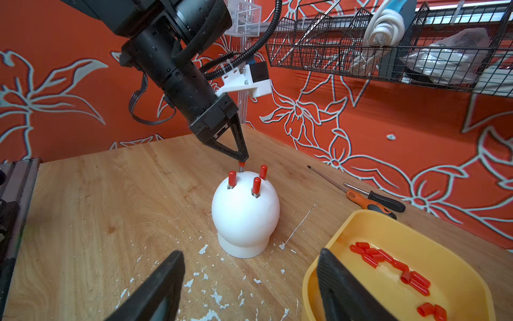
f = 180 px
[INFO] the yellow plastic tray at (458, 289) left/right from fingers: 11.5 inches right
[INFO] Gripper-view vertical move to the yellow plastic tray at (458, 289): down
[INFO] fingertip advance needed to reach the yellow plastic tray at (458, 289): 3.5 inches
